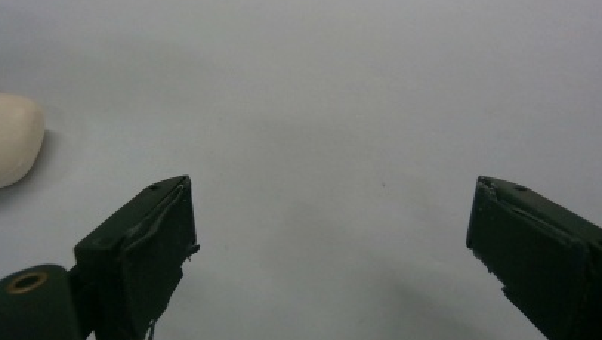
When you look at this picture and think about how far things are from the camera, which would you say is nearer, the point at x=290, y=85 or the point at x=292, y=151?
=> the point at x=292, y=151
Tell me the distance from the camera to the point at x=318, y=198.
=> 14.6 cm
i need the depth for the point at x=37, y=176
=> 15.2 cm
